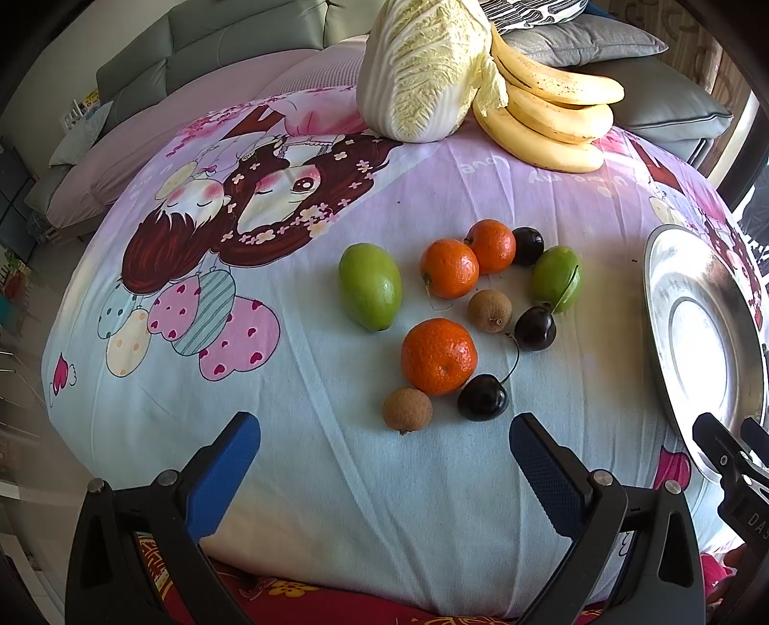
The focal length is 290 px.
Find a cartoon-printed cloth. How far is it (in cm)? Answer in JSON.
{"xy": [297, 461], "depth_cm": 15.2}
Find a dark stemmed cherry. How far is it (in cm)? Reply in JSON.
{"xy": [482, 397], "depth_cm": 14.1}
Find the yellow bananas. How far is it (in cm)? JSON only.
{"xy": [552, 115], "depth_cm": 18.9}
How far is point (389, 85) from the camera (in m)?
0.18
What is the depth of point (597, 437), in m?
0.14
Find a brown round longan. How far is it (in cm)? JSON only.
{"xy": [407, 409], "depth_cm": 14.4}
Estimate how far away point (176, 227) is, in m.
0.24
